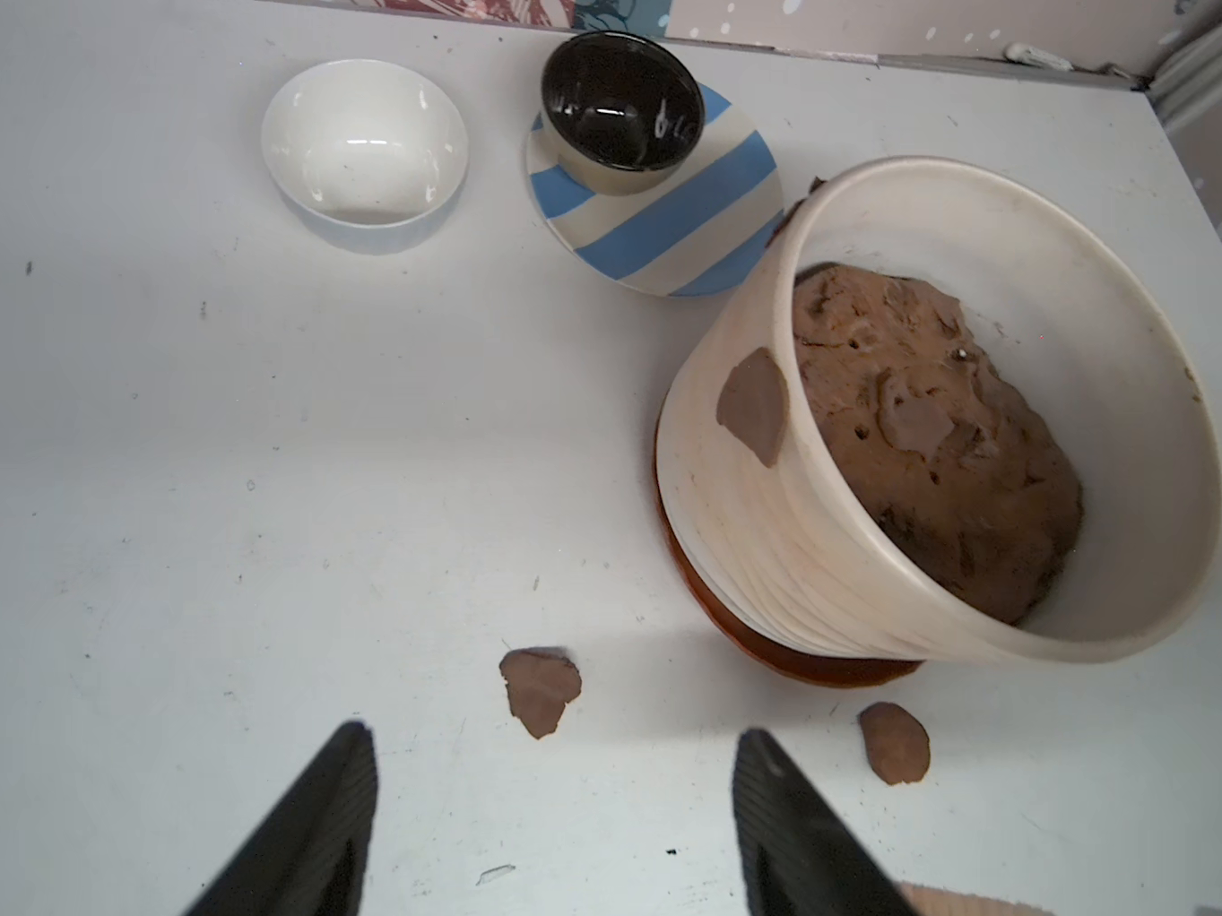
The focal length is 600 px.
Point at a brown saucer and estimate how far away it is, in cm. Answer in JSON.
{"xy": [848, 677], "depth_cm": 34.1}
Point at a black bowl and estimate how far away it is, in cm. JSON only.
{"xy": [620, 98], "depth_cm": 43.8}
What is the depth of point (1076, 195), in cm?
55.2
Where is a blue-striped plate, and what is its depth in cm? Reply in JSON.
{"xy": [674, 239], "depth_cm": 44.5}
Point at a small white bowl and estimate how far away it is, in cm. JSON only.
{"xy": [364, 135], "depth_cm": 39.7}
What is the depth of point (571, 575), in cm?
35.3
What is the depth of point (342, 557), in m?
0.334
